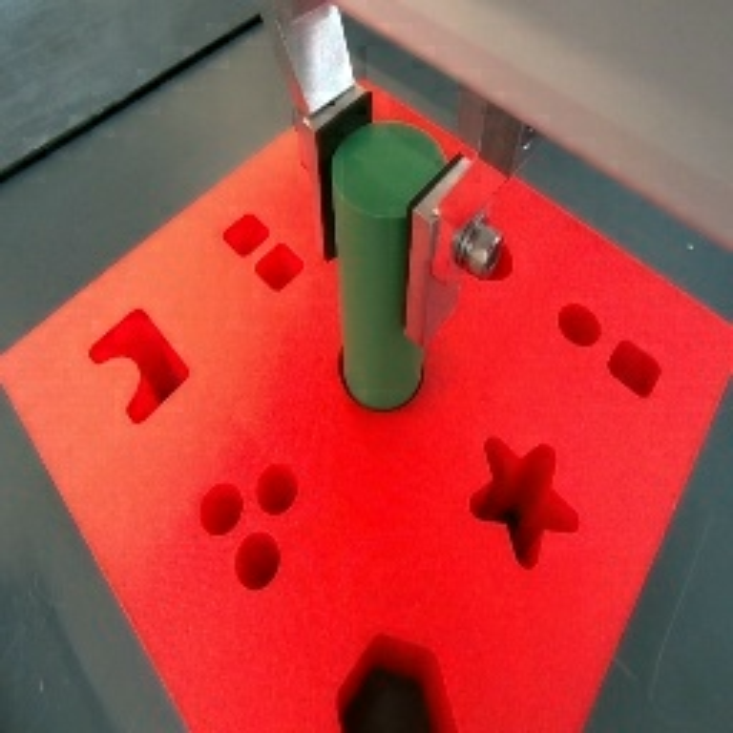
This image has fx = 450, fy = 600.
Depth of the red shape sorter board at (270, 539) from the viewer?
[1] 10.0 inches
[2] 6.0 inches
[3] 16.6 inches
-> 2
